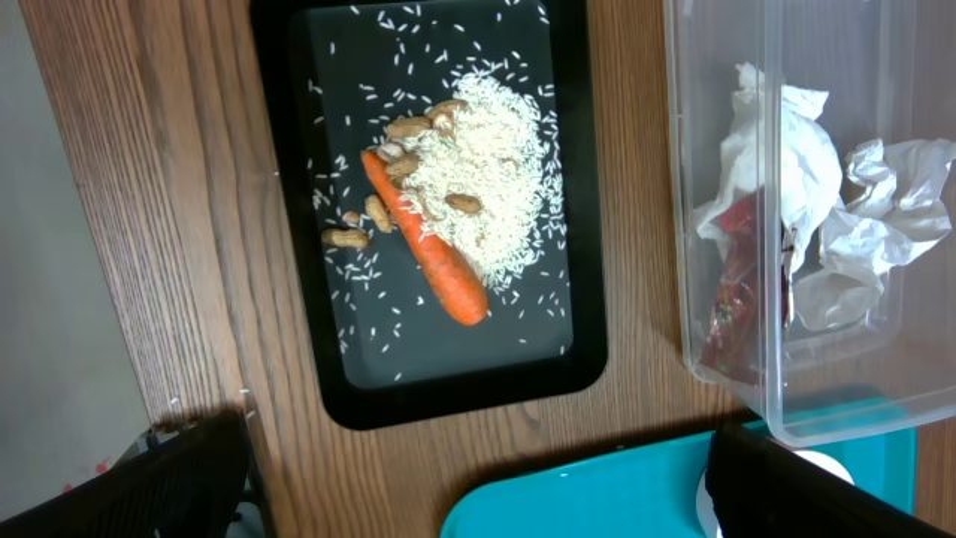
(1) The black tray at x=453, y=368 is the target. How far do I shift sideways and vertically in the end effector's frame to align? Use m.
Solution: left by 0.019 metres, down by 0.142 metres
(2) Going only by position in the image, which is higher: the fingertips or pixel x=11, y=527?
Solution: the fingertips
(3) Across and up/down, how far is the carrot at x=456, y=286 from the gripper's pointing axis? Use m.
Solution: left by 0.015 metres, down by 0.074 metres
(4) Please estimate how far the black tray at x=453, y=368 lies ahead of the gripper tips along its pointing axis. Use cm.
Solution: about 20.9 centimetres
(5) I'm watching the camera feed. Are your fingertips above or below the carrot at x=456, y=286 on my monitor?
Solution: below
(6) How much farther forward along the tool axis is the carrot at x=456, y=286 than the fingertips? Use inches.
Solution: about 8.0 inches
